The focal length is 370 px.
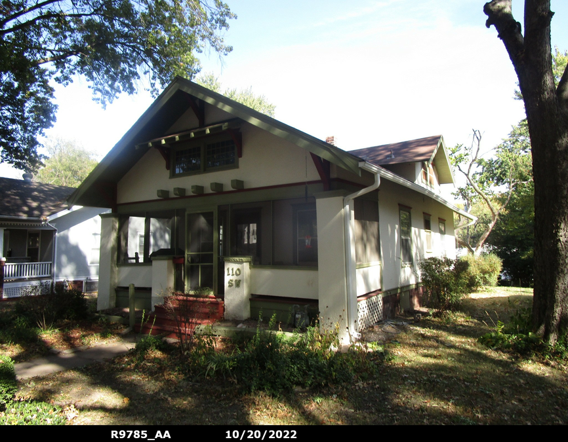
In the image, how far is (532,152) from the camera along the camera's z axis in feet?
21.5

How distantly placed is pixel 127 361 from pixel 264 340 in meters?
2.80

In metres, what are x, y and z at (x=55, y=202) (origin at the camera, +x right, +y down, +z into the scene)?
(-12.23, -0.98, 19.62)

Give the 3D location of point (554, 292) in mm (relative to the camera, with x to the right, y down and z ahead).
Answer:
(4556, 1204, 6176)

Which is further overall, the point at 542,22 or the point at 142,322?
the point at 142,322

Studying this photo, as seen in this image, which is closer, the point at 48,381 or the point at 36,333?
the point at 48,381

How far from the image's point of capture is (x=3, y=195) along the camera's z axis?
704 inches

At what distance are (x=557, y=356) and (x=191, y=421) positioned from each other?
18.8ft

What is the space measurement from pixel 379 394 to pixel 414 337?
3211 millimetres

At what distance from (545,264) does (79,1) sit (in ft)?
54.7

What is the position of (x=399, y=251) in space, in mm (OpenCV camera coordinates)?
(3368, 897, 10672)

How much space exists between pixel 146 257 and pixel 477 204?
53.5m

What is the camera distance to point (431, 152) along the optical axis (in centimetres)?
1133

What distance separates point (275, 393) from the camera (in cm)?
480

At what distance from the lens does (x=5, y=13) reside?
1246 cm

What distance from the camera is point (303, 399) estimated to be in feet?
15.4

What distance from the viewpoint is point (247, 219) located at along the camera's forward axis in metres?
9.87

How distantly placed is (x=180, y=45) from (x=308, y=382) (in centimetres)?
1423

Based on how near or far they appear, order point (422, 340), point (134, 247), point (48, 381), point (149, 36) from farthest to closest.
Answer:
point (134, 247) > point (149, 36) > point (422, 340) > point (48, 381)

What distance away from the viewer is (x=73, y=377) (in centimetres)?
605

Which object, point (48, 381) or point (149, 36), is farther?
point (149, 36)

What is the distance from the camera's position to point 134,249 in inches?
690

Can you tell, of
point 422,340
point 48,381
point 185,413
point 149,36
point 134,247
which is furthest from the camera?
point 134,247
